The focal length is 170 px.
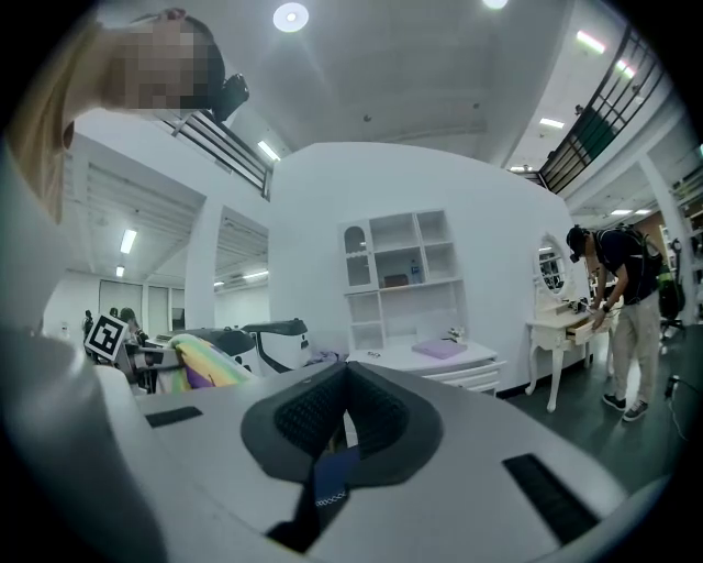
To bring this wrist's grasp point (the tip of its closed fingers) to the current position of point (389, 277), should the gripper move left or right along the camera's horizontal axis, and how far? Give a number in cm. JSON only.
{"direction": "right", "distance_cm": 37.8}

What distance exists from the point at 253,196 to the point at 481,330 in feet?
10.577

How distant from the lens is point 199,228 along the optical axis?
1310 mm

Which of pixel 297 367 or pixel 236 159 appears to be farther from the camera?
pixel 236 159

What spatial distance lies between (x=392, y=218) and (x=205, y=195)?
1983 millimetres

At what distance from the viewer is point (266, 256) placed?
4.076m

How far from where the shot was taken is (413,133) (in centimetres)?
423.9

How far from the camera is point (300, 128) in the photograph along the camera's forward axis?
11.921 ft

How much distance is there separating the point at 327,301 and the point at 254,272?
13.962ft

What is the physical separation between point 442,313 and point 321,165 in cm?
252.6

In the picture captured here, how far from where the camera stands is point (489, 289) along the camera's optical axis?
1.355 metres

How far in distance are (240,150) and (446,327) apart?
3.795 meters

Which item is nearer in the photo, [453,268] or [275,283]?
[453,268]

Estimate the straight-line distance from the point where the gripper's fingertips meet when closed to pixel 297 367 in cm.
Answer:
144.6

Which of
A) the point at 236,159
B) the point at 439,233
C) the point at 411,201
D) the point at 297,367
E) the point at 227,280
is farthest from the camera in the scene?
the point at 227,280

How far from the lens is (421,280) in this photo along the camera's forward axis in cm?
142.4

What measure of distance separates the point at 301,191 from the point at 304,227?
613 mm

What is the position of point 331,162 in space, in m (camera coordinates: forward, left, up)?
(2.132, 0.257, 1.733)

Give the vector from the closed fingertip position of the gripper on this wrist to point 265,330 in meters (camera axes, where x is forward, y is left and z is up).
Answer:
(1.212, 0.715, -0.382)

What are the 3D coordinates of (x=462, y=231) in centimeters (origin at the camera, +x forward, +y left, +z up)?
(150.5, -119.8, 51.2)

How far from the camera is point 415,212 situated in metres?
1.392

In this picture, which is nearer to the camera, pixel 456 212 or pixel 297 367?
pixel 297 367

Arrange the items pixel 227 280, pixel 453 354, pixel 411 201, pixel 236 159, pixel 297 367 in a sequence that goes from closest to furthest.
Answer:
pixel 453 354 → pixel 297 367 → pixel 411 201 → pixel 236 159 → pixel 227 280

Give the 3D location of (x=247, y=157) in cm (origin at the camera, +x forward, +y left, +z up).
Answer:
(218.5, 171.5, 208.1)

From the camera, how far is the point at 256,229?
2.244 metres

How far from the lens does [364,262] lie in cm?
143.6

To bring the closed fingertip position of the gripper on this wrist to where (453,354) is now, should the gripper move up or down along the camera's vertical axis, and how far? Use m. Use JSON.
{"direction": "down", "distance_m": 0.438}
